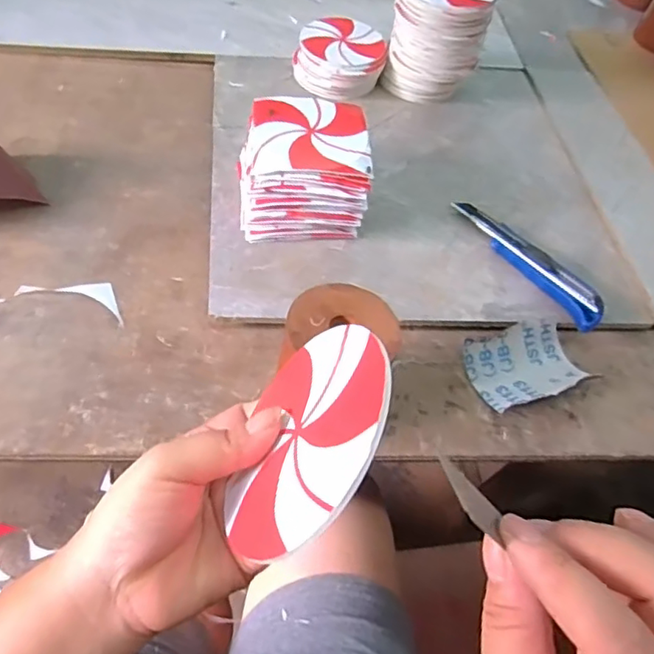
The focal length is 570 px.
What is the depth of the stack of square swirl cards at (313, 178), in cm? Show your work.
Edge pixels: (304, 96), (304, 240)
True size ≈ 13.5 cm
Apparent size = 240 - 96 = 144 px
Depth = focal length × true size / apparent size = 570 × 13.5 / 144 = 53.4 cm
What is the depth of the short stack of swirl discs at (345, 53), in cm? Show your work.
Edge pixels: (292, 57), (387, 57)
True size ≈ 11.4 cm
Apparent size = 387 - 292 = 95 px
Depth = focal length × true size / apparent size = 570 × 11.4 / 95 = 68.4 cm
